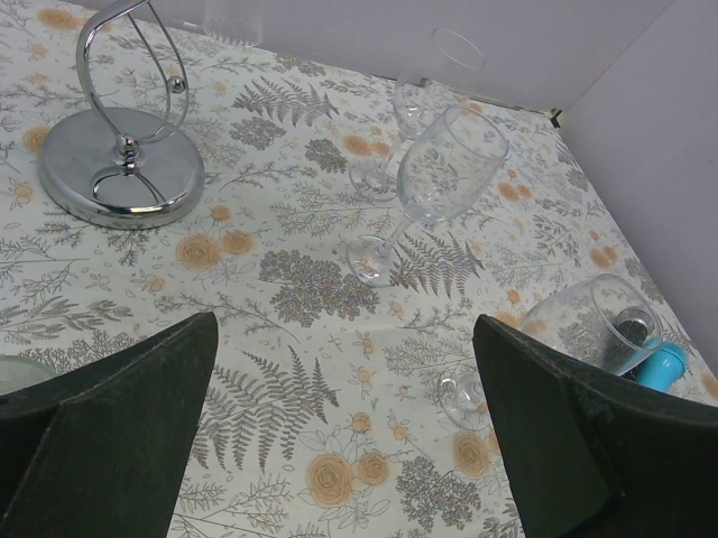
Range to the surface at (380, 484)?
Looks like 0.372 metres.
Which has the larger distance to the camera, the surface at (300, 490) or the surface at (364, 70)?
The surface at (364, 70) is farther.
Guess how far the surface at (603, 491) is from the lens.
I'd estimate 0.076 metres.
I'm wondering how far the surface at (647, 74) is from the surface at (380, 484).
I get 0.871 metres.
